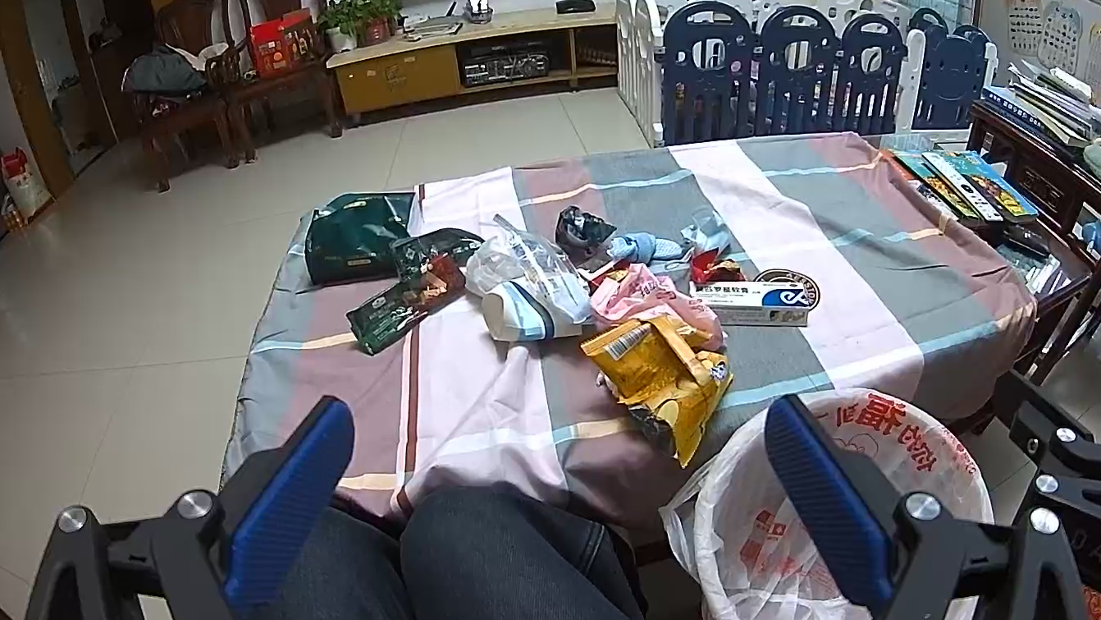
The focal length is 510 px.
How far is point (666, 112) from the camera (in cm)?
178.4
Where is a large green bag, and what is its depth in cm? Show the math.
Pixel: (352, 236)
Edge pixels: (358, 193), (360, 279)
Size in the image = √((360 - 358)² + (279 - 193)²) = 86 px
True size ≈ 11.0 cm
Depth = focal length · true size / size in the image = 510 · 11.0 / 86 = 65.2 cm
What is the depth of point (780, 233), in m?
0.638
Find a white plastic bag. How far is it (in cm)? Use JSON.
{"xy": [775, 614], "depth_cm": 36.9}
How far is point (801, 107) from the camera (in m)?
1.785
